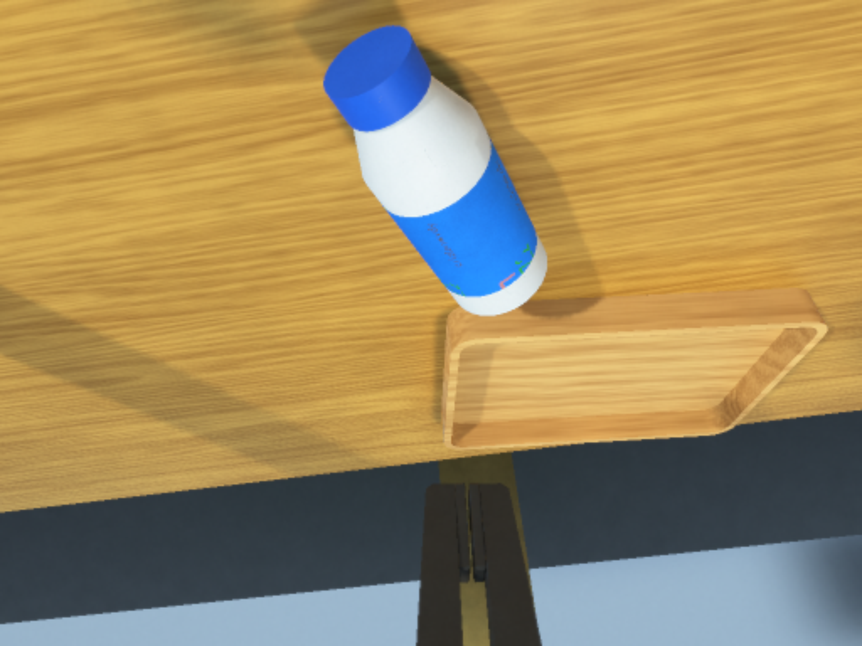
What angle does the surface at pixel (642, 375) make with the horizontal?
~0 degrees

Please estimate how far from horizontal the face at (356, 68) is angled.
~90 degrees

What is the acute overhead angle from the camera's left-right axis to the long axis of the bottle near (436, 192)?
~64 degrees

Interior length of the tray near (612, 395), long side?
~0.193 meters

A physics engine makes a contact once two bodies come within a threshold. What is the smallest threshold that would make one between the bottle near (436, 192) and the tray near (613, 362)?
~0.045 meters

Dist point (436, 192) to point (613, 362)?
~0.219 meters

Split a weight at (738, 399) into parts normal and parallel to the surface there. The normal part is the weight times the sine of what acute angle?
~2 degrees

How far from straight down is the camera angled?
~55 degrees

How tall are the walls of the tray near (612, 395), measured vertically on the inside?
~0.018 meters

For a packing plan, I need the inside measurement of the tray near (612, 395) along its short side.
~0.131 meters

